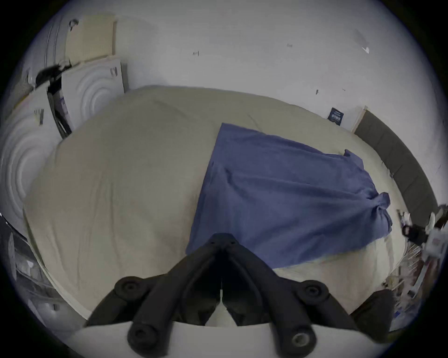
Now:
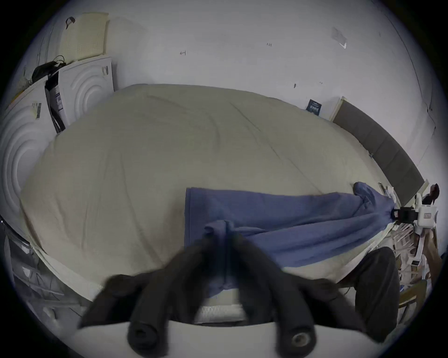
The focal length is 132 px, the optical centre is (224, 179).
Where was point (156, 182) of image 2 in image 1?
[149, 235]
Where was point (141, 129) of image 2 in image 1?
[139, 150]
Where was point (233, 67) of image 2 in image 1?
[251, 70]
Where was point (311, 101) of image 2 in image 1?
[333, 109]
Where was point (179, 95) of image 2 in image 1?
[190, 101]
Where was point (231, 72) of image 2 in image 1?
[249, 75]
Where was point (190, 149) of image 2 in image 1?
[192, 188]
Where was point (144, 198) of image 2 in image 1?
[136, 255]
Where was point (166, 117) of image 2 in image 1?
[170, 134]
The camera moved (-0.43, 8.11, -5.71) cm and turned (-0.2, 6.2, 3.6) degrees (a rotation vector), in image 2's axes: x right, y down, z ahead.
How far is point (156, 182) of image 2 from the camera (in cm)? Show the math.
Match in image 1: (149, 235)
Lens distortion: too large to triangulate
Depth ≈ 20.4 cm
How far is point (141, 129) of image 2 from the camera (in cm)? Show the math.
Match in image 1: (139, 150)
Lens distortion: too large to triangulate
Depth ≈ 29.9 cm
